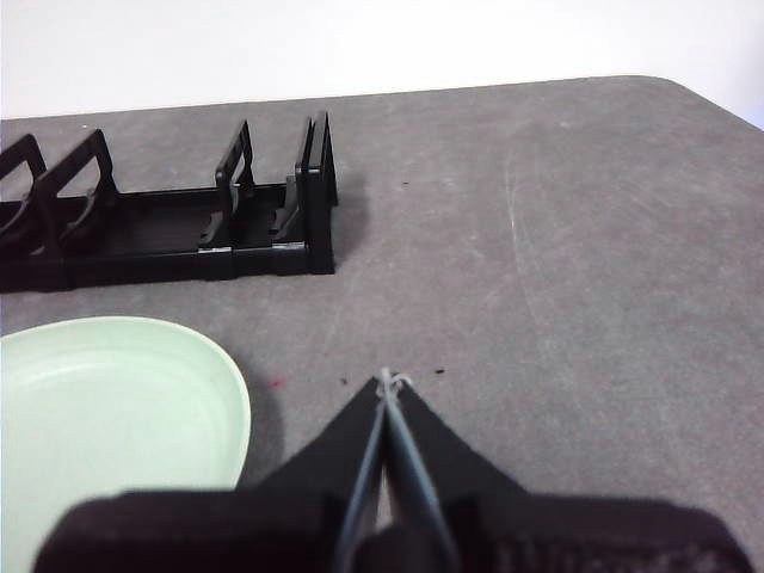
In the plane at right angles to the fingers, the tool must move to align with the pale green plate near 121,402 by 6 inches left and 4 inches down.
The axial distance from the jaws to the pale green plate near 121,402 is 5 inches.
